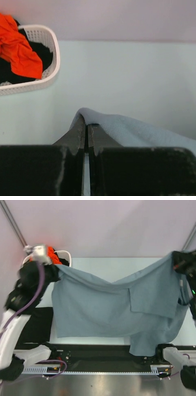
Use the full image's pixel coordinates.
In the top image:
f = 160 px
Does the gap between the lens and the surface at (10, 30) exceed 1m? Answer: No.
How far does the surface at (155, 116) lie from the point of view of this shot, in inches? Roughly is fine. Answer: 22in.
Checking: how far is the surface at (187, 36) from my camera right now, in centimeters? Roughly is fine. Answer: 70cm.
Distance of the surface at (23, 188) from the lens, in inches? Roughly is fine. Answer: 1in.
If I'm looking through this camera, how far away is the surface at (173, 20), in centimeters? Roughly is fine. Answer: 62cm.
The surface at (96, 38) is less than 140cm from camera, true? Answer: Yes.
